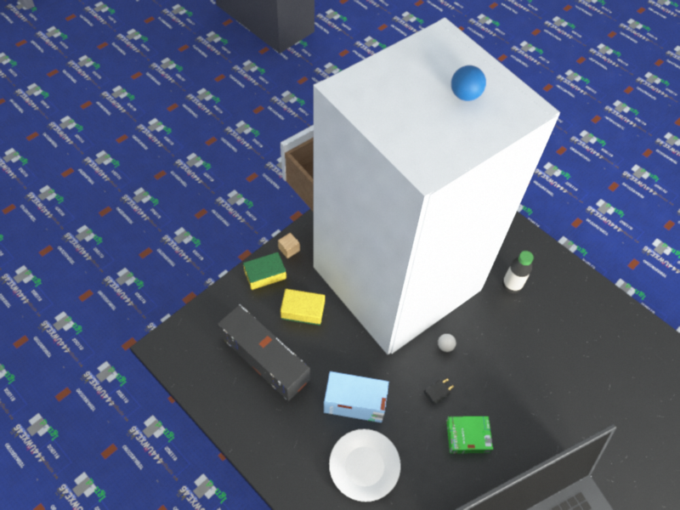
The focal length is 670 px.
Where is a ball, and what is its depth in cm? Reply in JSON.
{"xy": [468, 82], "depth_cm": 106.8}
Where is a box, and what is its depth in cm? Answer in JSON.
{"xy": [264, 352], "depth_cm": 143.0}
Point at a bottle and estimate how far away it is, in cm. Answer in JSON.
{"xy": [518, 272], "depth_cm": 153.3}
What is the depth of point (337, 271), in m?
1.506
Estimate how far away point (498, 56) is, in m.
3.021
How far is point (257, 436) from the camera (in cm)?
140.9
